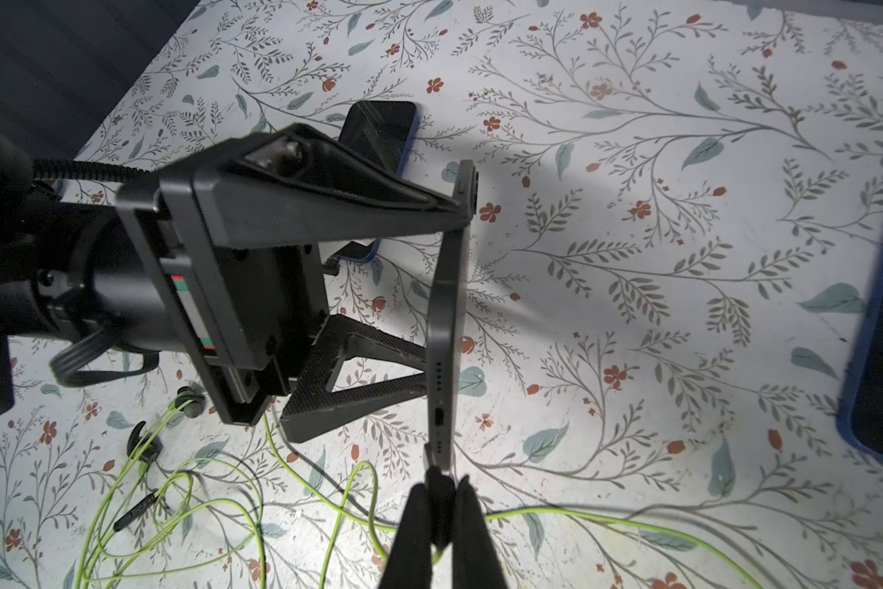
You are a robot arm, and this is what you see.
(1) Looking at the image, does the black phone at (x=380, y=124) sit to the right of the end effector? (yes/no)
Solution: No
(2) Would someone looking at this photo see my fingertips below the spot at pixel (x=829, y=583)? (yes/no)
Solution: No
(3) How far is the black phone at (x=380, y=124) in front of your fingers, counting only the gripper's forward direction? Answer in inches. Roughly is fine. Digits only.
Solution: 11
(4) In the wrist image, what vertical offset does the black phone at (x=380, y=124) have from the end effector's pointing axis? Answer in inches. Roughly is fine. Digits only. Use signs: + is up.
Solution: 3
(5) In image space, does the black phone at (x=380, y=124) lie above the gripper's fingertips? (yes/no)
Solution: Yes
